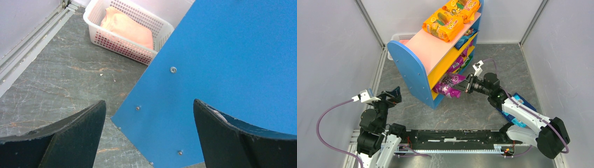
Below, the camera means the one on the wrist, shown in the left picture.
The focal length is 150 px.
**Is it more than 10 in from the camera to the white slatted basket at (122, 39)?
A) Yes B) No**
A

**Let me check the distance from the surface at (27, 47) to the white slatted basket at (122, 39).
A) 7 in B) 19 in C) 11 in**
C

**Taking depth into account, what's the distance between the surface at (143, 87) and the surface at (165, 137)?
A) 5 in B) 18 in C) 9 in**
A

